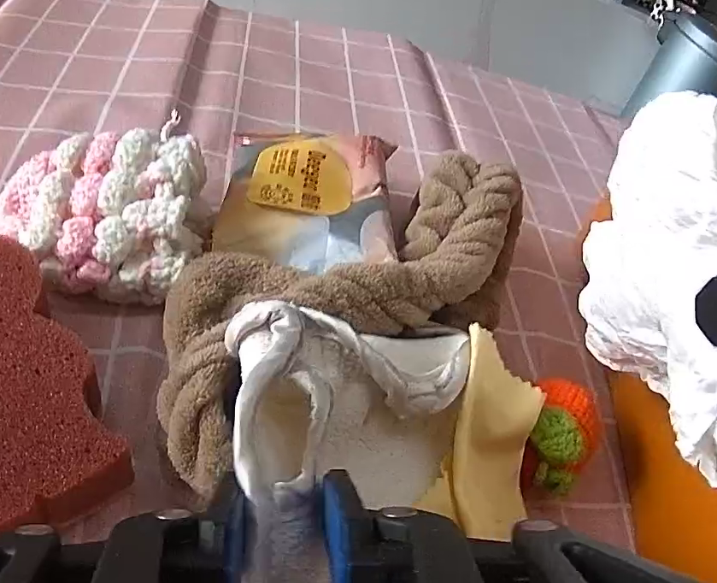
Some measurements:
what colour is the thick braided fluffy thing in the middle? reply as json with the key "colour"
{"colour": "brown"}
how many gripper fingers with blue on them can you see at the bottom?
there are two gripper fingers with blue on them.
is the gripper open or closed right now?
open, with a gap between fingers
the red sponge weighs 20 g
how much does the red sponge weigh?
the red sponge weighs 20 g.
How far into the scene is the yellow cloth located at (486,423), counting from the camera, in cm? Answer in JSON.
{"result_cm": 19.8}
